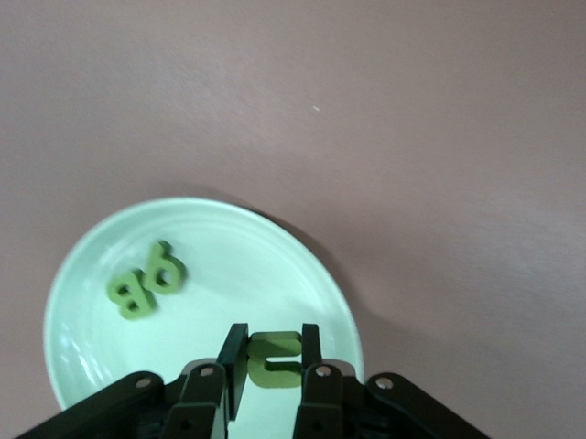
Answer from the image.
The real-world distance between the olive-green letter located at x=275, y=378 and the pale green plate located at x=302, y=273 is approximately 74 mm.
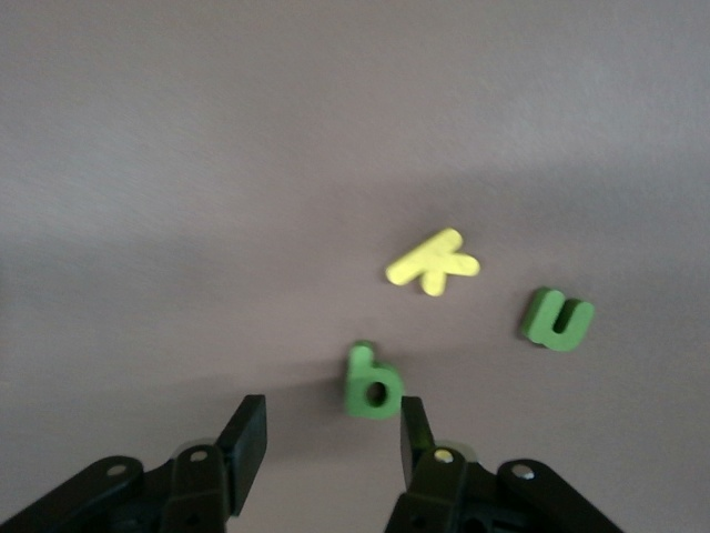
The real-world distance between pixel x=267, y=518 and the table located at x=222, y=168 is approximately 161 mm.
